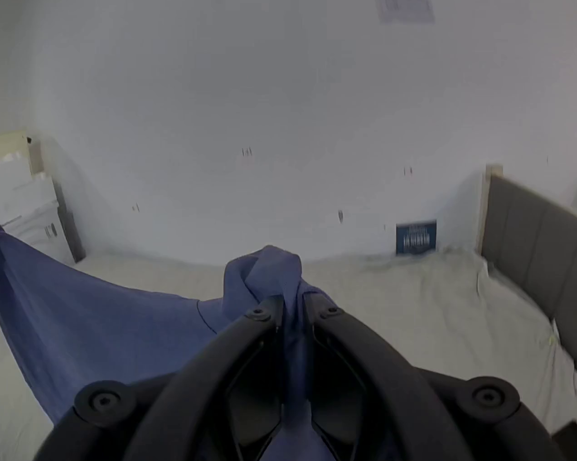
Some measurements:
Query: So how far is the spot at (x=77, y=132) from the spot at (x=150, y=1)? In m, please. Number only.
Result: 0.811
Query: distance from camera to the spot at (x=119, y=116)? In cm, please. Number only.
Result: 97.0
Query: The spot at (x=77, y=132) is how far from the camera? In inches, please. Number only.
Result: 41.3
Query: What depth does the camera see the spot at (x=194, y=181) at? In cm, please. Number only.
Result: 103.5
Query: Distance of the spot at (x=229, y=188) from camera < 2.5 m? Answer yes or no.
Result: yes
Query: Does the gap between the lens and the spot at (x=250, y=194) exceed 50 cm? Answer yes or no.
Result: yes
